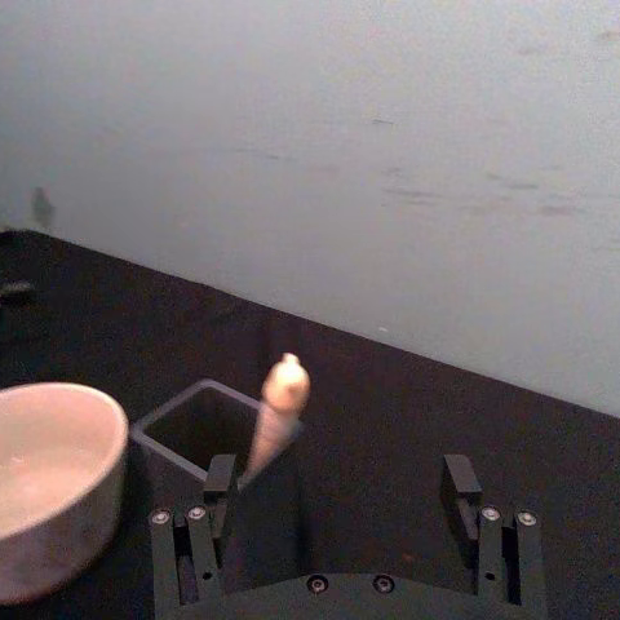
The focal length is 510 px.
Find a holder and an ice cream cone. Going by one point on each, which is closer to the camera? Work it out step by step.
Holder: pixel (193, 426), depth ≈ 26.1 cm
Ice cream cone: pixel (278, 413), depth ≈ 21.5 cm
Comparison: 21.5 < 26.1
Closer: ice cream cone
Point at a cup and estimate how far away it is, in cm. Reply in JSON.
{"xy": [10, 485], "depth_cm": 34.1}
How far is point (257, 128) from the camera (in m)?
0.53
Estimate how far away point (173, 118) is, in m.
0.58
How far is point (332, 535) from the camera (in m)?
0.33
